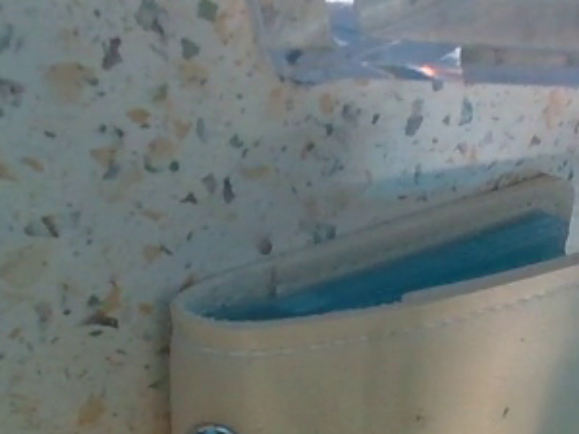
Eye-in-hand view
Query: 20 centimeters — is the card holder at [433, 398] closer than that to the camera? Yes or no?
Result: yes
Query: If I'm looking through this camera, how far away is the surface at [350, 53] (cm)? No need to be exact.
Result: 8 centimeters
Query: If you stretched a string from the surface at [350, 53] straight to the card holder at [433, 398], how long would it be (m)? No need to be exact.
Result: 0.04 meters
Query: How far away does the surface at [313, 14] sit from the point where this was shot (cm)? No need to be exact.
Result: 8 centimeters
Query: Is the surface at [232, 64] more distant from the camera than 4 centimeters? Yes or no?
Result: yes
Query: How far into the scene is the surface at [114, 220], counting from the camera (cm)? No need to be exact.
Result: 8 centimeters
